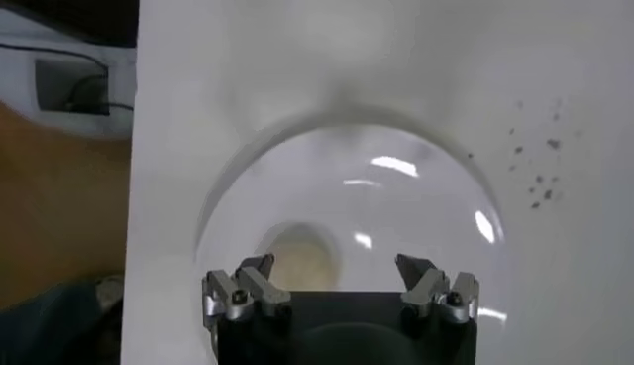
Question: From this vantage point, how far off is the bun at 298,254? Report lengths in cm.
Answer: 33.2

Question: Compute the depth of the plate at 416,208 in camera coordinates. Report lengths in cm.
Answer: 34.0

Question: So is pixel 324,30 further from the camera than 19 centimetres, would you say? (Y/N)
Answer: Y.

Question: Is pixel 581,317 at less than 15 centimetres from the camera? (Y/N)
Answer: N.

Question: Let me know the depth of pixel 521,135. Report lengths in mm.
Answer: 355

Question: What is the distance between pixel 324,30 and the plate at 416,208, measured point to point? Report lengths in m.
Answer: 0.208

